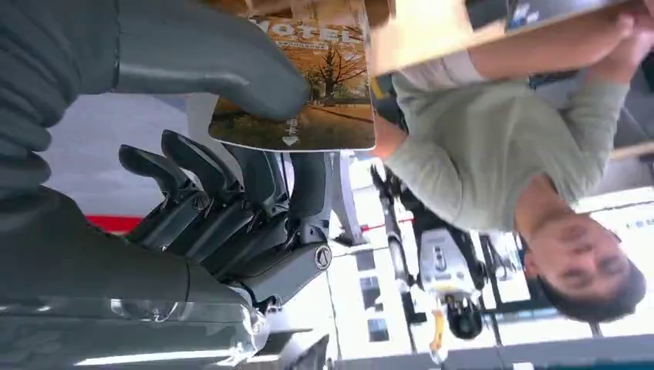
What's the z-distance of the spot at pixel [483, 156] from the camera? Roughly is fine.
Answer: 71 cm
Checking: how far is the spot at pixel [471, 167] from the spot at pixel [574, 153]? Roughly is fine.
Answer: 21 cm
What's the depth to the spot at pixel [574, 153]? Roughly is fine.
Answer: 68 cm
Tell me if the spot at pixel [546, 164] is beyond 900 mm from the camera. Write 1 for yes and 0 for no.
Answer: 0
